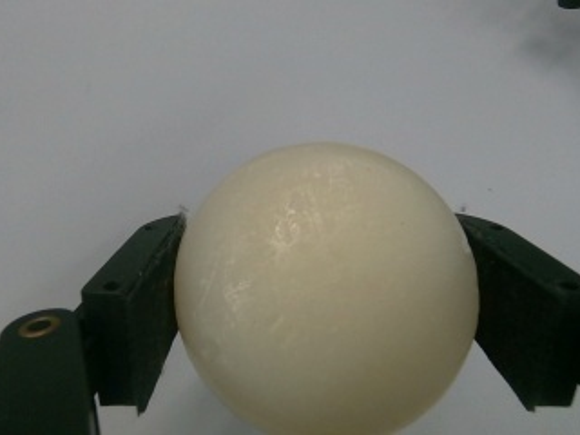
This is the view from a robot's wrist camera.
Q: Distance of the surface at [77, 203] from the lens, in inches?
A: 7.3
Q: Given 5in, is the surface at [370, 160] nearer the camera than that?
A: Yes
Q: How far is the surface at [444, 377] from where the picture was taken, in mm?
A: 77
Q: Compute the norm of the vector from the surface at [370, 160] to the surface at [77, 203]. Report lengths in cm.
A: 15.7
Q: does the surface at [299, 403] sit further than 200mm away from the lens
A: No
